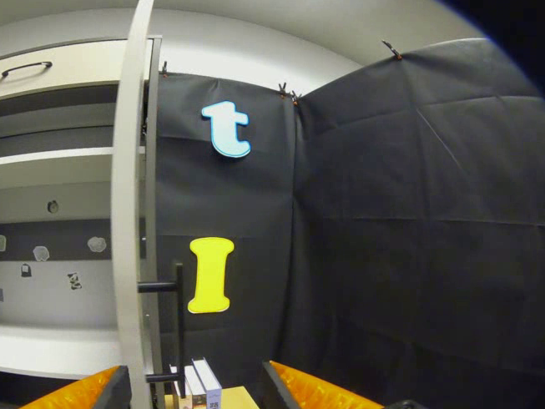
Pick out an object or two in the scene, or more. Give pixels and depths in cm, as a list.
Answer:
- books [198,401]: 27.9 cm

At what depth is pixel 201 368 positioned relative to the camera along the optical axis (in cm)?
35.8

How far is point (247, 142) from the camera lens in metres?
0.84

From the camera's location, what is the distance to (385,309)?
583mm

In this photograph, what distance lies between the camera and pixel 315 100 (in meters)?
0.89

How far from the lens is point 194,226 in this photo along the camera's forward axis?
0.69 metres

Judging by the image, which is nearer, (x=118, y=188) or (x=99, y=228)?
(x=118, y=188)

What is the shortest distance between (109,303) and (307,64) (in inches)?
54.02

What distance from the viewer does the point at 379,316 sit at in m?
0.59

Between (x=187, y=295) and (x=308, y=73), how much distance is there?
117.6 centimetres

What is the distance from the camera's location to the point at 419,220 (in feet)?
1.82

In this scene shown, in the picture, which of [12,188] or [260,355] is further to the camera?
[260,355]

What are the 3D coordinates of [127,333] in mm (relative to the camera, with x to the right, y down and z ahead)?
(-77, 80, 114)

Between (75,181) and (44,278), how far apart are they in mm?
263

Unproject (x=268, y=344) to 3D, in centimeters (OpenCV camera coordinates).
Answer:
(1.3, 51.1, 77.0)

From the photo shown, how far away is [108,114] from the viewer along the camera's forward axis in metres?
0.44

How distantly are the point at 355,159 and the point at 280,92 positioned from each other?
46.2 centimetres

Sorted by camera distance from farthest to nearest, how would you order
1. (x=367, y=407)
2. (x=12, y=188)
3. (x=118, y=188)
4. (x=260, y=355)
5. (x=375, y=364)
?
(x=260, y=355)
(x=375, y=364)
(x=12, y=188)
(x=118, y=188)
(x=367, y=407)
